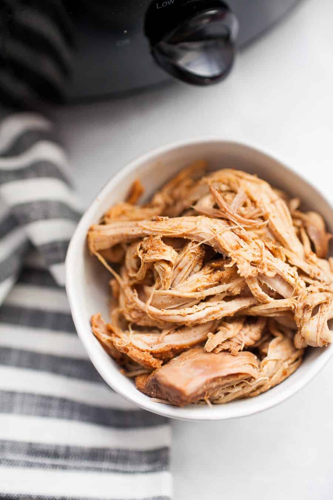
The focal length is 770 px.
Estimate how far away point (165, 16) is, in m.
0.392
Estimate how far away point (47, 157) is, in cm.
48.7
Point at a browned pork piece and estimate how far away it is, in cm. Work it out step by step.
Pixel: (197, 376)
Opposite edges: (137, 388), (257, 362)
Apparent span = sqrt((257 - 137)**2 + (388 - 362)**2) = 123 px
True span ~ 6.0 cm
Depth = focal length * true span / apparent span = 770 * 6.0 / 123 = 37.6 cm
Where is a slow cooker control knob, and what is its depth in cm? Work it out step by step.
Pixel: (198, 46)
Opposite edges: (160, 66), (237, 26)
Apparent span = sqrt((237 - 160)**2 + (66 - 26)**2) = 87 px
True span ~ 4.7 cm
Depth = focal length * true span / apparent span = 770 * 4.7 / 87 = 41.6 cm
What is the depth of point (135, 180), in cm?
43.2
